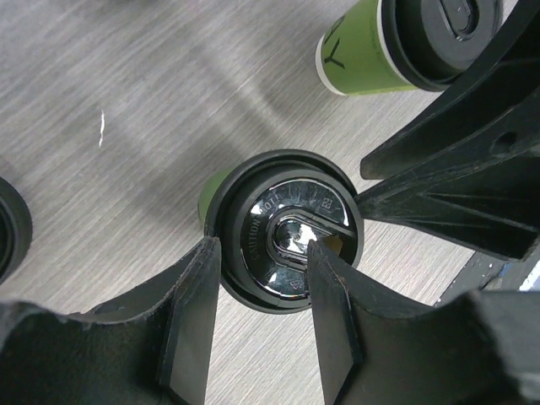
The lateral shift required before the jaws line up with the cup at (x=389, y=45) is 7.6 cm right.
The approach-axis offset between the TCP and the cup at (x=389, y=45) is 11.8 cm.
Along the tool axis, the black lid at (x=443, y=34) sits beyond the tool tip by 11.5 cm.
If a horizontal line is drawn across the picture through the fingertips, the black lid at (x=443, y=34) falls above it.
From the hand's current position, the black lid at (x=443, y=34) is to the right.
